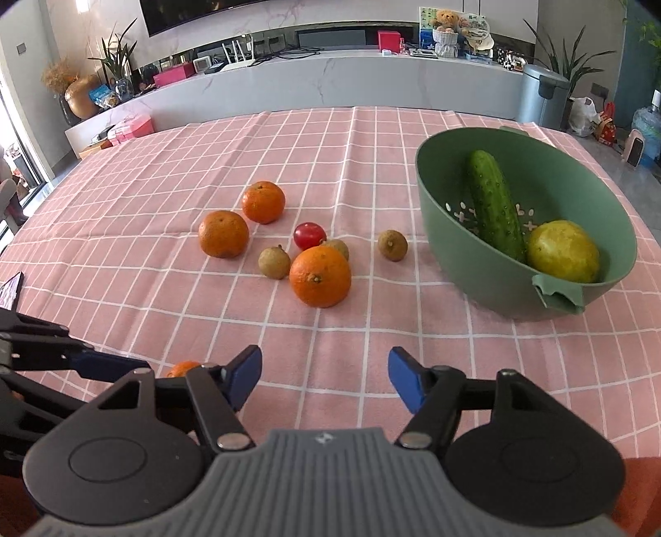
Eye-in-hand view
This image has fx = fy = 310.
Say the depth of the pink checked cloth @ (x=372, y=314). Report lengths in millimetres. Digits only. 219
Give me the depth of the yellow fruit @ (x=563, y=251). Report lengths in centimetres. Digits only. 17
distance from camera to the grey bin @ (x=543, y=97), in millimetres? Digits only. 931
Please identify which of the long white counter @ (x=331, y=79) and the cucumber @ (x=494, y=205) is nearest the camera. cucumber
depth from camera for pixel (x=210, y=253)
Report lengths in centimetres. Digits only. 26
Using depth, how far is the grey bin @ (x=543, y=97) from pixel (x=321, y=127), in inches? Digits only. 48
